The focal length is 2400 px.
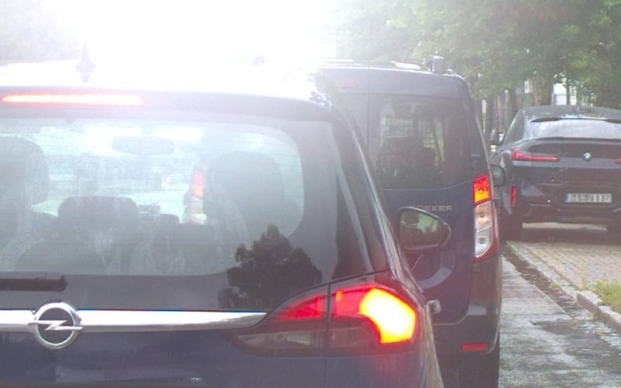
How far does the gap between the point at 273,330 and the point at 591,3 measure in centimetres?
3515

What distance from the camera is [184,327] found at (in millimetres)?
5311

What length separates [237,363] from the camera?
5.43 meters

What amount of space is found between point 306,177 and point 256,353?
43cm

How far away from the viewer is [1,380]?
533 cm

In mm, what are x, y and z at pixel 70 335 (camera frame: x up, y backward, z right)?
(-304, -5190, -517)

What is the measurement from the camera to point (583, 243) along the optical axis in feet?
90.5

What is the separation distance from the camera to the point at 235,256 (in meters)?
5.57

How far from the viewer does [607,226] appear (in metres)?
27.7

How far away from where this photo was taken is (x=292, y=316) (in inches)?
208

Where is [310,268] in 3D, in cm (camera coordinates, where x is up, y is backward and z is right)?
(-16, -534, 0)

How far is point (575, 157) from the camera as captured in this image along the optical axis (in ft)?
90.8

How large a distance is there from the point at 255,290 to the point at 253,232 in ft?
0.49

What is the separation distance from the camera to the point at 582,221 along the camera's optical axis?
91.6 feet

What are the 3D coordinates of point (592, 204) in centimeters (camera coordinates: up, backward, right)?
(-12, -2773, 327)
